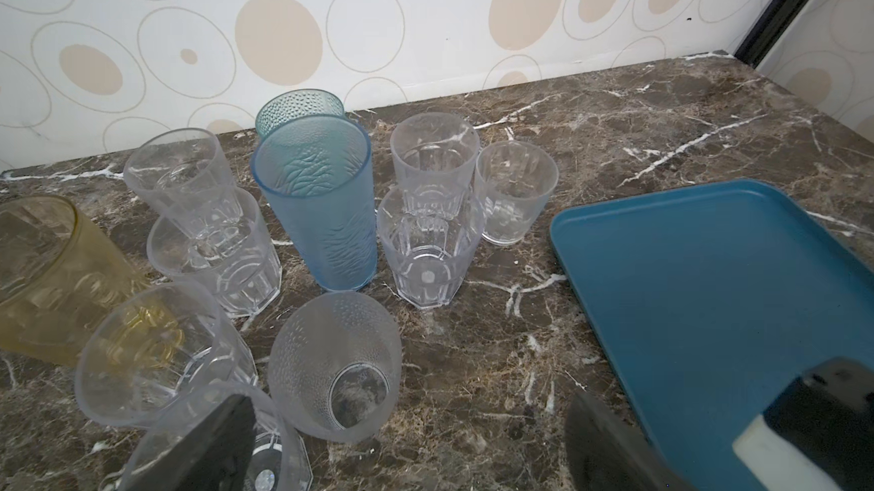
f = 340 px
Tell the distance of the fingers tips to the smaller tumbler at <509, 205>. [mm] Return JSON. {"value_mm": 232}
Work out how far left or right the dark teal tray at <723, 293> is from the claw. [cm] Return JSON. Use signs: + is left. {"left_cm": -28.9}
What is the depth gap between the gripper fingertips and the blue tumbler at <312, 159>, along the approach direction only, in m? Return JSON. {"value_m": 0.218}
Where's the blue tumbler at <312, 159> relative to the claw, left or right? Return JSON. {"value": "left"}
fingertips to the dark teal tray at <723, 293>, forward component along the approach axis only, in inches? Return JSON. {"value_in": 7.3}
